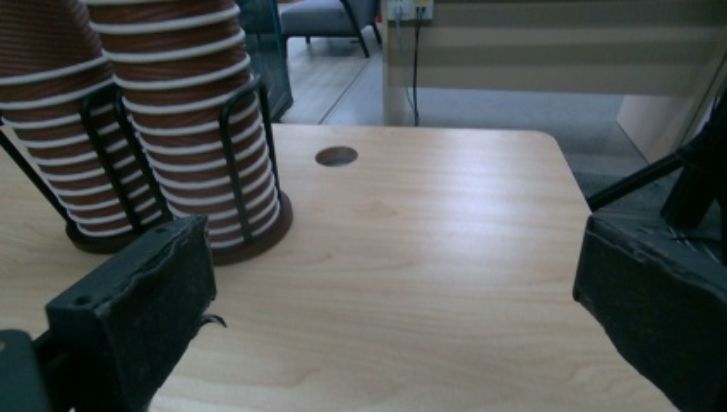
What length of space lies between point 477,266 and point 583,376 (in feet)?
0.310

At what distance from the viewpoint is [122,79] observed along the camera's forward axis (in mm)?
226

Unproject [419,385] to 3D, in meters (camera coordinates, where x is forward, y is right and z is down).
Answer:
(0.206, 0.031, 0.100)

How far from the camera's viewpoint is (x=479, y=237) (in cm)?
30.3

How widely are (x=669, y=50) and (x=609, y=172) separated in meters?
0.488

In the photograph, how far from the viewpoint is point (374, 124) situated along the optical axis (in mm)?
2090

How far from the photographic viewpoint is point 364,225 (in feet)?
1.063

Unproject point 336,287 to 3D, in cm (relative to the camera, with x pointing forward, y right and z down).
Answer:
(26.8, -1.9, 5.9)

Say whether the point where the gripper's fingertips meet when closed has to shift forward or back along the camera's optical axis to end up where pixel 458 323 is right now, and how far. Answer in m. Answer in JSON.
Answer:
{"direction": "forward", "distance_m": 0.125}

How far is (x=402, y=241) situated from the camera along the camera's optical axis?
304mm

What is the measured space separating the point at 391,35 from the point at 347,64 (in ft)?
5.843

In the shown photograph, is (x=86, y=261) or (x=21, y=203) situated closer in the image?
(x=86, y=261)

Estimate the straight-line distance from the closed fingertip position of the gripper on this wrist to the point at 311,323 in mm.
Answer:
155

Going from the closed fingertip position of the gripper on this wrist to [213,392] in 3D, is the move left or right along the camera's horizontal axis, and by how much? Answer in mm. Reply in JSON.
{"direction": "left", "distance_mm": 93}

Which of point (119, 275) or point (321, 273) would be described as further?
point (321, 273)

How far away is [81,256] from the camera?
313 mm

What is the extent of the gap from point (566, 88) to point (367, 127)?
129.0 cm

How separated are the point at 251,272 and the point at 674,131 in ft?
5.939

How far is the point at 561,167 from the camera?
15.08 inches

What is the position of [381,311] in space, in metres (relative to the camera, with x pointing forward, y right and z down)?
(0.248, 0.013, 0.071)

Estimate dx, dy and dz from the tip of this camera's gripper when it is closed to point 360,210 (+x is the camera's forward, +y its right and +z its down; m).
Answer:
(0.231, -0.010, -0.002)

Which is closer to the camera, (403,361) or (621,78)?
(403,361)

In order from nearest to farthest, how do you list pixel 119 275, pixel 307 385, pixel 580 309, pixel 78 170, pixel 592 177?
pixel 119 275, pixel 307 385, pixel 580 309, pixel 78 170, pixel 592 177

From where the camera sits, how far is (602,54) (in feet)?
4.461

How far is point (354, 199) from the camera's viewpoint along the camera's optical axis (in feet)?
1.173

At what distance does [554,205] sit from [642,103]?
6.102 ft

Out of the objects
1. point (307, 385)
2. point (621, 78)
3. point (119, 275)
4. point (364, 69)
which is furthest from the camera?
point (364, 69)
